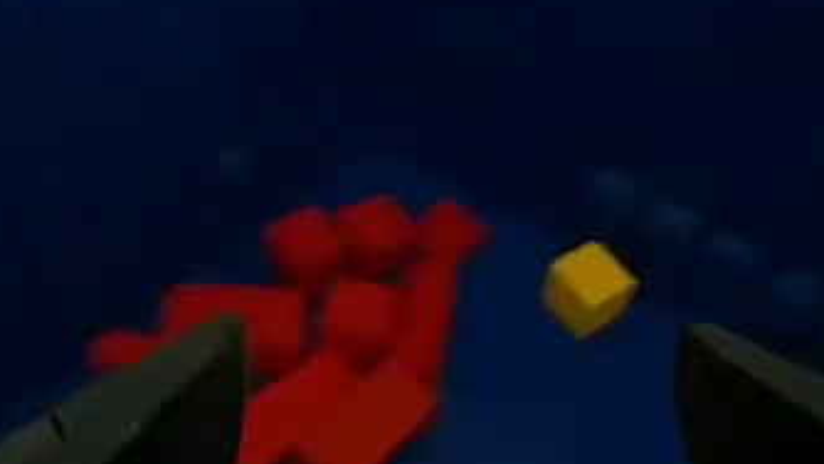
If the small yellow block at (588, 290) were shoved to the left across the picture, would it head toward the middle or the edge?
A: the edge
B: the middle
B

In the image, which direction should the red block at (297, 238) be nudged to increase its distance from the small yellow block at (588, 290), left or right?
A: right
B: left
B

